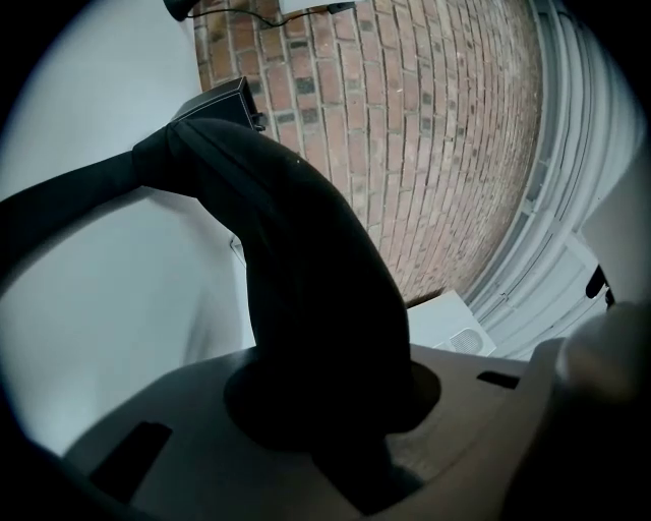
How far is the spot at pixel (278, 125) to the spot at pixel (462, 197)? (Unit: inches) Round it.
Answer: roughly 30 in
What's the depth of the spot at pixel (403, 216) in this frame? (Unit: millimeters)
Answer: Roughly 532 mm from the viewpoint.
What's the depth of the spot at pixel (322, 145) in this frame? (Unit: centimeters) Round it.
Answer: Close to 34 cm.
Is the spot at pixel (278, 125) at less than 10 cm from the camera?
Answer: no
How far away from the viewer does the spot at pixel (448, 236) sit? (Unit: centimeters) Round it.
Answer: 67 cm, roughly.
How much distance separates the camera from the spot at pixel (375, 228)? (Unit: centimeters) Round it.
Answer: It's roughly 54 cm from the lens.
